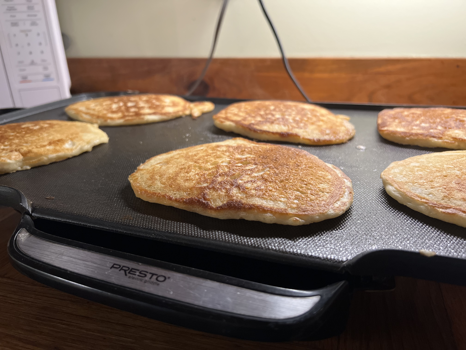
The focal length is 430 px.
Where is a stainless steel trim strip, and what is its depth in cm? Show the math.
Pixel: (165, 280)
Opposite edges: (18, 245), (307, 310)
Size in pixels = √((307 − 18)² + (310 − 245)²) = 296 px
Real size ≈ 13.9 cm
Depth = focal length × real size / size in pixels = 430 × 13.9 / 296 = 20.2 cm
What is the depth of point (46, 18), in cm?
50.8
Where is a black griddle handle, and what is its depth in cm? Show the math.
Pixel: (187, 312)
Opposite edges: (10, 261), (343, 328)
Size in pixels = √((343 − 10)² + (328 − 261)²) = 340 px
Real size ≈ 15.4 cm
Depth = focal length × real size / size in pixels = 430 × 15.4 / 340 = 19.5 cm
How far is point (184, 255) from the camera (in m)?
0.234
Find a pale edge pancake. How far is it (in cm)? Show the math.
Pixel: (282, 138)
Opposite edges: (213, 122), (352, 136)
Size in pixels = √((352 − 213)² + (136 − 122)²) = 140 px
Real size ≈ 11.8 cm
Depth = focal length × real size / size in pixels = 430 × 11.8 / 140 = 36.2 cm
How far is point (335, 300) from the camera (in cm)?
19.1
